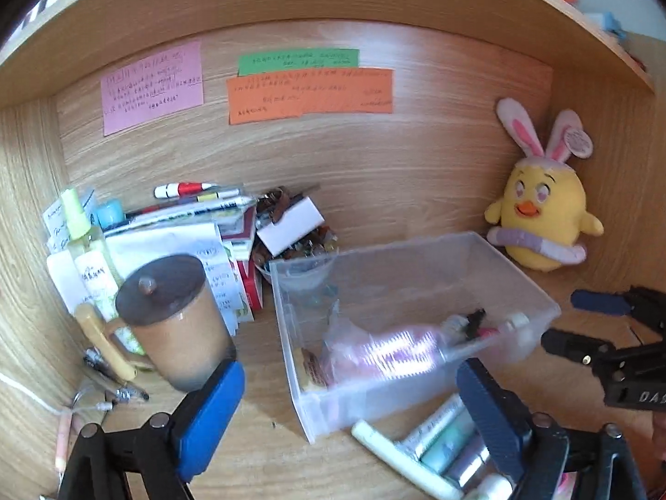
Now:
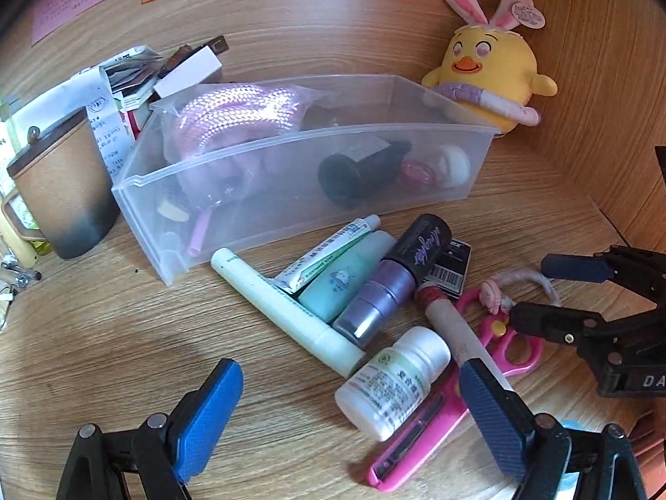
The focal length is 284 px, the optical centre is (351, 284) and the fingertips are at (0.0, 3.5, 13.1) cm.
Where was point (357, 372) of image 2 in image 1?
out of view
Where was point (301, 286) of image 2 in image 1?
[422, 453]
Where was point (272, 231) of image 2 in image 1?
[392, 405]
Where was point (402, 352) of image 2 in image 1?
[486, 492]
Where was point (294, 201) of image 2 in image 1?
[409, 387]
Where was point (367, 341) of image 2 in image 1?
[466, 486]
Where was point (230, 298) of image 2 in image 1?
[367, 457]
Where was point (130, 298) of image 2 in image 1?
[275, 450]
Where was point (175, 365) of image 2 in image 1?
out of view
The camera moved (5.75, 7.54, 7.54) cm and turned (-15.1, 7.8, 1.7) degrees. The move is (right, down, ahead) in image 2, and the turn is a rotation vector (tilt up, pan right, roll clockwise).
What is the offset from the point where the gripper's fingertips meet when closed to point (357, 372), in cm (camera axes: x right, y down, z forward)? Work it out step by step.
In image 1: out of view, so can't triangulate
Depth by eye ≈ 11.0 cm
Right of the camera = (x - centre x) · depth / focal length = (357 - 351) · 11.0 / 284 = 0.2 cm
Down from the camera = (y - centre y) · depth / focal length = (372 - 284) · 11.0 / 284 = 3.4 cm
Offset = (right, down, depth) - fingertips = (0.2, 3.4, 11.0) - (0.0, 3.5, 13.1) = (0.2, -0.1, -2.1) cm
Between the fingers? yes
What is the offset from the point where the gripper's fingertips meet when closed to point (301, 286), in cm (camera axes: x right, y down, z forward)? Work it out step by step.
In image 1: (422, 453)
Lens distortion: too large to triangulate
Depth by eye ≈ 15.1 cm
Right of the camera = (x - centre x) · depth / focal length = (301 - 351) · 15.1 / 284 = -2.7 cm
Down from the camera = (y - centre y) · depth / focal length = (286 - 284) · 15.1 / 284 = 0.1 cm
Offset = (right, down, depth) - fingertips = (-2.7, 0.1, 15.1) - (0.0, 3.5, 13.1) = (-2.7, -3.4, 2.0) cm
Between the fingers? no
